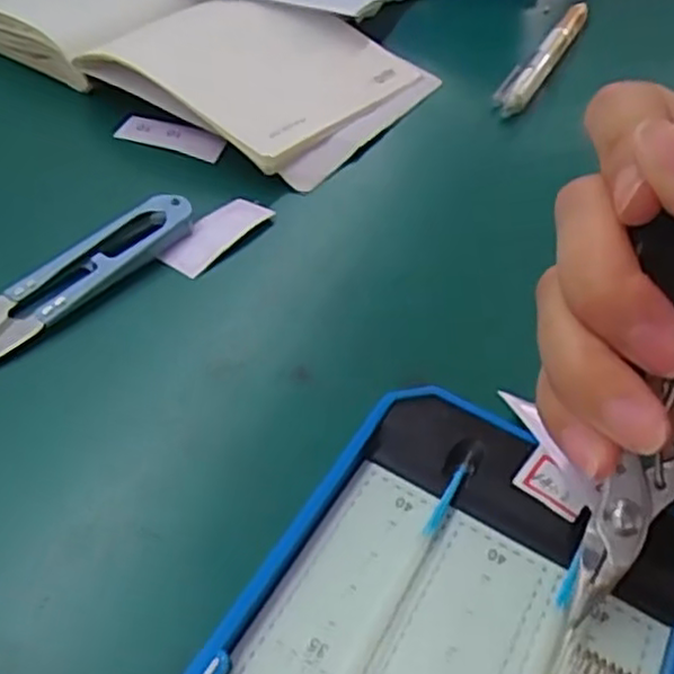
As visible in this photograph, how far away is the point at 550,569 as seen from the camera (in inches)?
7.55

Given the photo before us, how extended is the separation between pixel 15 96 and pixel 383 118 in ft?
0.592

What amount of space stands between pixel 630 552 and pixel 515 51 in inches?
14.77

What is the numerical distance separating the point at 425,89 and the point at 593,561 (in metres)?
0.260

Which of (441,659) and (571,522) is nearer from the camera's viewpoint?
(441,659)

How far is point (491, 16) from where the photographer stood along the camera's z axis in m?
0.474

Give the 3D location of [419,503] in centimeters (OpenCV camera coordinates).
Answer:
(2.1, 4.3, 20.1)

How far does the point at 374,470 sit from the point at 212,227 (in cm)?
11.6

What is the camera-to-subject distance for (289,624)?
174 mm

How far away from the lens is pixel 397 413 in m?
0.215

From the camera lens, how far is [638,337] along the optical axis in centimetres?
16.0

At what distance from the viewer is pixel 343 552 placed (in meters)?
0.188

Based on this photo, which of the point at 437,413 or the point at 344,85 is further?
the point at 344,85

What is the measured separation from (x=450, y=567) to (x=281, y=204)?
170 mm

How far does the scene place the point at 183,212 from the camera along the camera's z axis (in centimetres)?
26.5

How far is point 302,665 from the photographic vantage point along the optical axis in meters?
0.169

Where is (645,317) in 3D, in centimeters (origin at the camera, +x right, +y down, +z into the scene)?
(6.3, -0.4, 15.9)

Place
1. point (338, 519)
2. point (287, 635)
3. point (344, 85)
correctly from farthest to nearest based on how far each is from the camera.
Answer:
point (344, 85) > point (338, 519) > point (287, 635)

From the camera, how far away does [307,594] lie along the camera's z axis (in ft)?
0.590

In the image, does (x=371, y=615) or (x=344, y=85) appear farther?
(x=344, y=85)

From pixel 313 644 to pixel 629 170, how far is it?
4.85 inches

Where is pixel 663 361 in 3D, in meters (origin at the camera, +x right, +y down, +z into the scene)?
(0.067, 0.005, 0.160)

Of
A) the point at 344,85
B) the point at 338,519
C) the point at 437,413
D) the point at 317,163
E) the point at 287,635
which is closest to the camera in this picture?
the point at 287,635
